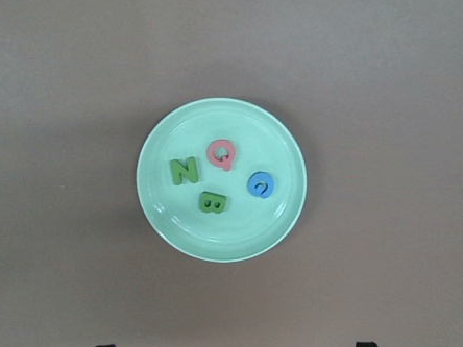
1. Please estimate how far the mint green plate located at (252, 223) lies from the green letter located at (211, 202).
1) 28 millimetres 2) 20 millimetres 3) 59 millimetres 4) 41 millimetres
3
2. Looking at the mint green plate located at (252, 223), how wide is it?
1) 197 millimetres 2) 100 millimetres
1
